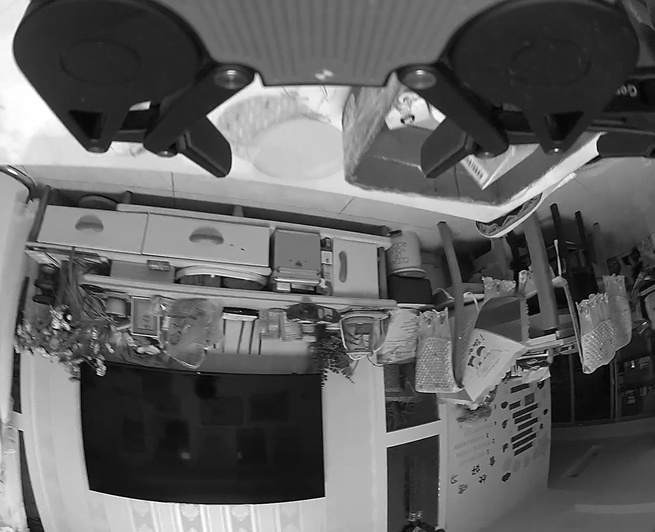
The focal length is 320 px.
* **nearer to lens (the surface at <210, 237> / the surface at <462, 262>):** The surface at <210, 237>.
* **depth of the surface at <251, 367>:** 1.35 meters.
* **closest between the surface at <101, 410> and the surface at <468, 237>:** The surface at <101, 410>.
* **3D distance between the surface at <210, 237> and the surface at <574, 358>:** 4.13 meters.
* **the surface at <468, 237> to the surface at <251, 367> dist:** 1.30 meters.
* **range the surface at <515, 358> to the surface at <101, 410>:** 1.77 meters.
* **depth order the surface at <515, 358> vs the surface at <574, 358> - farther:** The surface at <574, 358>.
